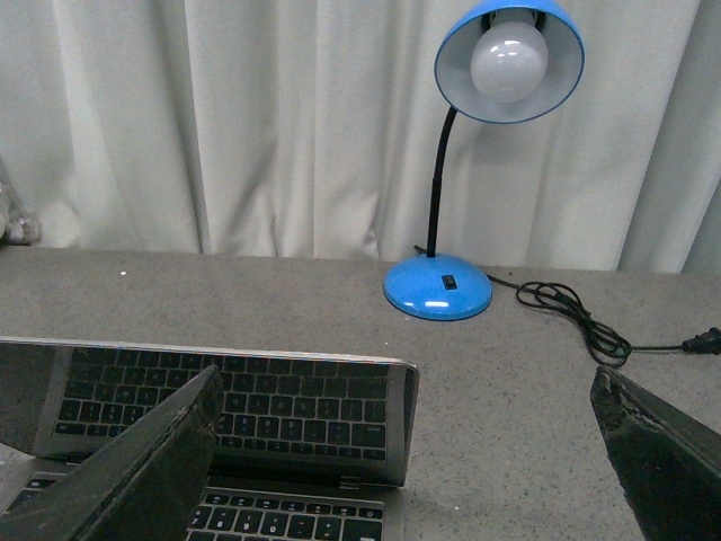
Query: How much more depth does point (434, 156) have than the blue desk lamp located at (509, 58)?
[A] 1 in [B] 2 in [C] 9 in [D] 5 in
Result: C
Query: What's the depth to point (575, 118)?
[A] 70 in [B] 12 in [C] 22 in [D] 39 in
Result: C
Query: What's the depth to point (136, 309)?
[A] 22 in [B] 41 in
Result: A
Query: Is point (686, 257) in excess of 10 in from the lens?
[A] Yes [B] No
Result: A
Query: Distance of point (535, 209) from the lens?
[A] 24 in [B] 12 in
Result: A
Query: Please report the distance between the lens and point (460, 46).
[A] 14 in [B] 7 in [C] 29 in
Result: A
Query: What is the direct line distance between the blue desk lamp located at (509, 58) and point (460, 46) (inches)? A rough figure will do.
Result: 2 in
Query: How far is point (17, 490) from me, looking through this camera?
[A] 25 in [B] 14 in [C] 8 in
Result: B
